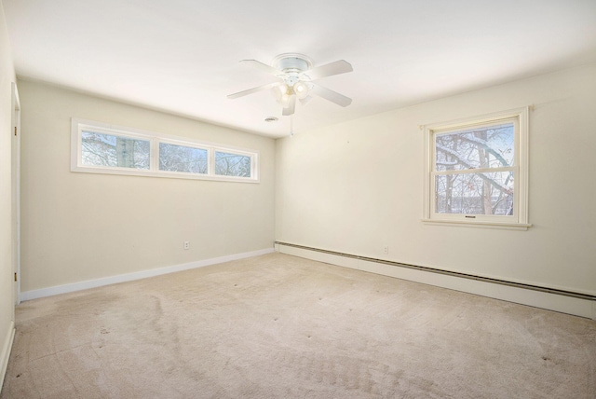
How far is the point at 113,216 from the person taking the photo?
3582 millimetres

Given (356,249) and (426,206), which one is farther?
(356,249)

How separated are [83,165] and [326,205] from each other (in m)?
3.54

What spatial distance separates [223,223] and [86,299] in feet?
7.26

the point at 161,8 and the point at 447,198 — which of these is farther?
the point at 447,198

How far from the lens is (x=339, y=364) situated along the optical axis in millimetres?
1834

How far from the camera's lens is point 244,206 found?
5.17 m

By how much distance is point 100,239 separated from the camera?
3477 millimetres

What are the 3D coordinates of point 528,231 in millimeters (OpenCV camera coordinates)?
(2463, 343, 2900)

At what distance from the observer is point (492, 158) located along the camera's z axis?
322 centimetres

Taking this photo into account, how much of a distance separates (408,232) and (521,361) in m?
2.02

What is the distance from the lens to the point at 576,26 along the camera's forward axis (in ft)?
6.67

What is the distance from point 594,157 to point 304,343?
10.4 feet

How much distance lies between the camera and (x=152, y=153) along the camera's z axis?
157 inches

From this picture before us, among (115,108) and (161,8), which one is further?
(115,108)

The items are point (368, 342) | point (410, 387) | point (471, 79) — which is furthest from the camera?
point (471, 79)

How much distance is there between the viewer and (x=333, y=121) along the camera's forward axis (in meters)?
4.54

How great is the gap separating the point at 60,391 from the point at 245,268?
2.85 metres

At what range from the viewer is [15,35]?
216 centimetres

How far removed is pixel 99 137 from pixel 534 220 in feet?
17.2

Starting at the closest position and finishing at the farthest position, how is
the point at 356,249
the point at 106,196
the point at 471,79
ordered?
the point at 471,79
the point at 106,196
the point at 356,249

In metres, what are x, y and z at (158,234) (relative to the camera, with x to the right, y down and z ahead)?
(-2.06, 0.52, 4.01)

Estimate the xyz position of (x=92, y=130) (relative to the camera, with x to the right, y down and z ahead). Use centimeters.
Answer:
(-262, -89, 347)
